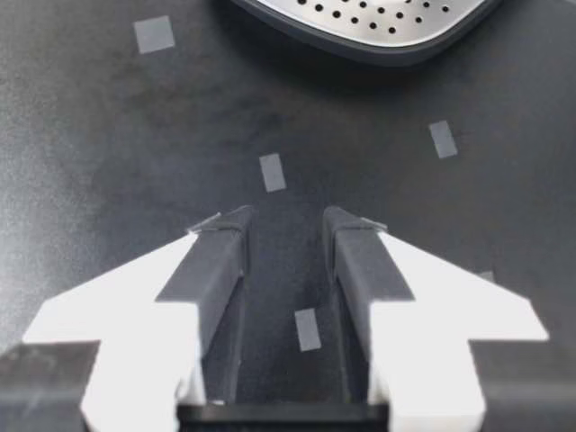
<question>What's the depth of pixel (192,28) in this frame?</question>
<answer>30.8 cm</answer>
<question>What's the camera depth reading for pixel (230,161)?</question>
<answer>29.2 cm</answer>
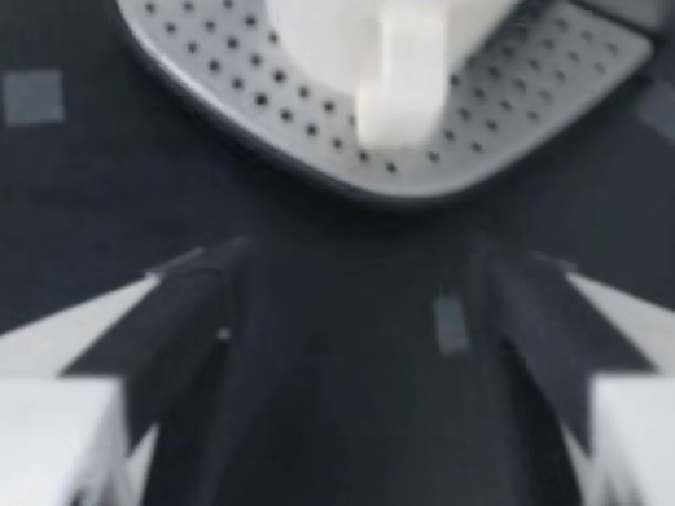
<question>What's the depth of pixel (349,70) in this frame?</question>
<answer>23.8 cm</answer>
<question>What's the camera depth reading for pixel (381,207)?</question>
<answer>26.3 cm</answer>
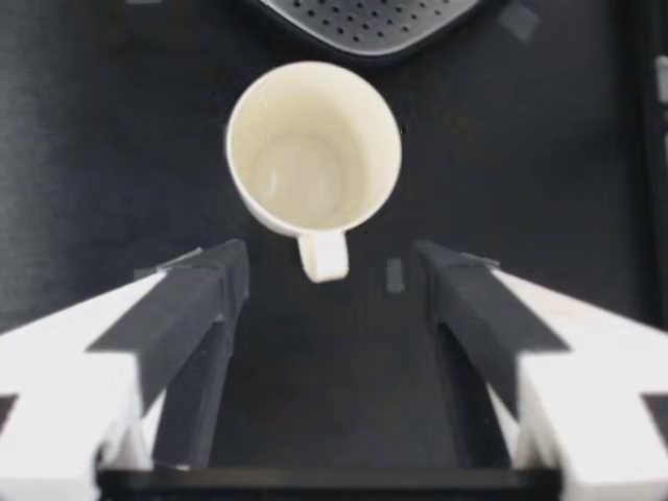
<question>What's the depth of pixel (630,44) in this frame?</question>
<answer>42.4 cm</answer>
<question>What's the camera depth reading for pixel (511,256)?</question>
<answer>40.1 cm</answer>
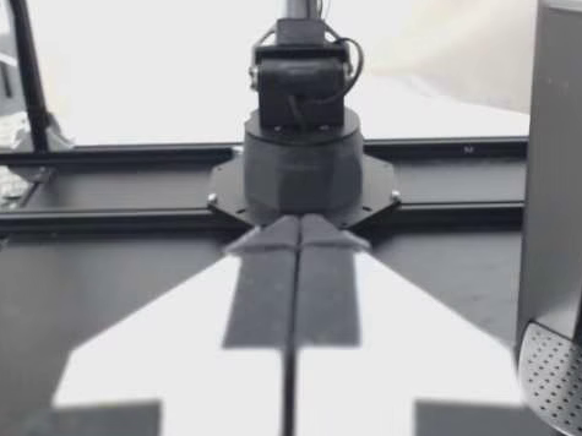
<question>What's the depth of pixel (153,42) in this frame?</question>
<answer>107.2 cm</answer>
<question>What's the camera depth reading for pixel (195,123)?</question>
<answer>109.7 cm</answer>
